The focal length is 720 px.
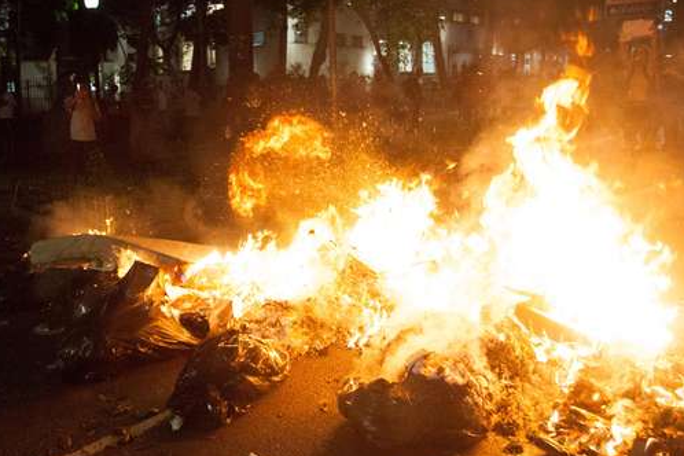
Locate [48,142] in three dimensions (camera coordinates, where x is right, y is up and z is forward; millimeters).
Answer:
(-6878, 2017, 16728)

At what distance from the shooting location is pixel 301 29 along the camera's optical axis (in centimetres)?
4073

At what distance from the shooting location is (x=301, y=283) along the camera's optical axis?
5.94m

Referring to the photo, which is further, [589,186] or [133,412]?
[589,186]

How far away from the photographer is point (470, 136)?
1529 centimetres

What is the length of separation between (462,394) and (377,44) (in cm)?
3001

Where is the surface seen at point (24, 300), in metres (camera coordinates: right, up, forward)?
(-2.83, -0.64, 6.42)

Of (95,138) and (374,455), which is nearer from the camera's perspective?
(374,455)

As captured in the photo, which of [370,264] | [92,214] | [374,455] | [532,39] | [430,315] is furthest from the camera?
[532,39]

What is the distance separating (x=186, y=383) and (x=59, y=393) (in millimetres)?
960

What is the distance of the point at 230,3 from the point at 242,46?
0.64m

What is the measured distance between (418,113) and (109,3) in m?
18.4

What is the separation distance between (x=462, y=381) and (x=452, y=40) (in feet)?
195

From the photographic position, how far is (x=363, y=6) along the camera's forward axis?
33.5m

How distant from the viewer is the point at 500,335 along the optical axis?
15.0ft

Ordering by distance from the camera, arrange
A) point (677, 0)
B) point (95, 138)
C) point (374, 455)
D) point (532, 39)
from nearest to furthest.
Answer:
point (374, 455) < point (95, 138) < point (532, 39) < point (677, 0)

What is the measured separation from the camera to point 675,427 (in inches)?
141

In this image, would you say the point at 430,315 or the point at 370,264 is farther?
the point at 370,264

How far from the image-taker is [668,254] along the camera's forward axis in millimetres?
6247

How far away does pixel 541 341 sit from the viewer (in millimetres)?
4849

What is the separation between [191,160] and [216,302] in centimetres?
668

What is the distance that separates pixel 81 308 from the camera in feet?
18.6

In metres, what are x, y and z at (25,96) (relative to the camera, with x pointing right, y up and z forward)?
(-9.61, 3.98, 21.57)
